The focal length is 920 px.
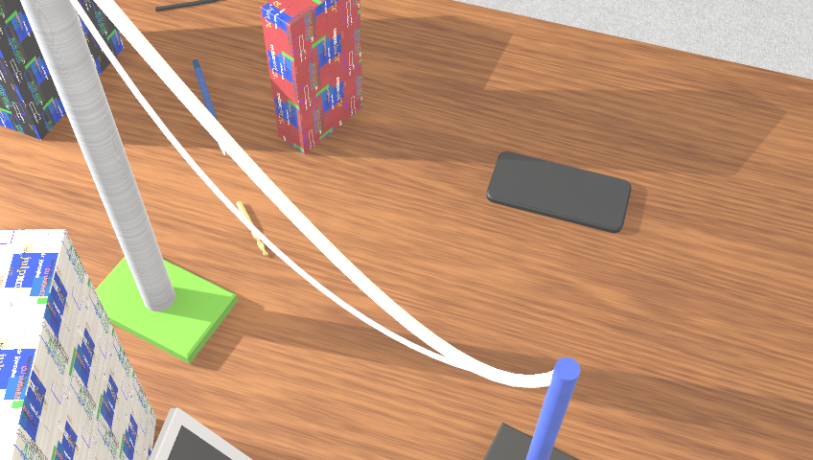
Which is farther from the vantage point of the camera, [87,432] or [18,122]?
[18,122]

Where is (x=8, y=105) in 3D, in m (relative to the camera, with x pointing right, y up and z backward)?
(-0.413, 0.129, -0.955)

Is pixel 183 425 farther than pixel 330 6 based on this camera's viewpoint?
No

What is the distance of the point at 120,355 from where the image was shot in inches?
27.10

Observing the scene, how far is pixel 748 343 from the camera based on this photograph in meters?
0.850

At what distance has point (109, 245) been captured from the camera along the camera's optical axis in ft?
2.965

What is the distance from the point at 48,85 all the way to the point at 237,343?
14.09 inches

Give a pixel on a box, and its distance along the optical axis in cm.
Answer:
(313,66), 89.8 cm

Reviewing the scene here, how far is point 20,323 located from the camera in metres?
0.532

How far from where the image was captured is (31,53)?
3.021 feet

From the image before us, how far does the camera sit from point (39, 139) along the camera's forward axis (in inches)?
38.68

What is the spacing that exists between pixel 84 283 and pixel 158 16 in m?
0.579

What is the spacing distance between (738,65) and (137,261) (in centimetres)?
71.2

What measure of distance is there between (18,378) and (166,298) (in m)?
0.323

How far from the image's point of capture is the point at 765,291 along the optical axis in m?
0.884

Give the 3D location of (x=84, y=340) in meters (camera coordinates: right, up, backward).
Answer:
(-0.212, -0.073, -0.606)

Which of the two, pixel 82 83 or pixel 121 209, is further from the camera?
pixel 121 209

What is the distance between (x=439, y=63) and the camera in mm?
1062
